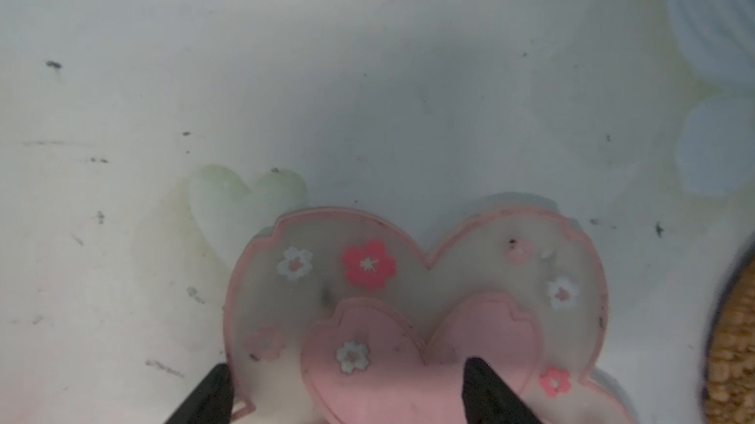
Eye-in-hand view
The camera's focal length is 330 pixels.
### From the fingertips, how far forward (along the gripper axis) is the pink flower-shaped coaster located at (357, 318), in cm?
Around 1.3 cm.

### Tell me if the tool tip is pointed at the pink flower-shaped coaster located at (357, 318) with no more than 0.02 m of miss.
Yes.

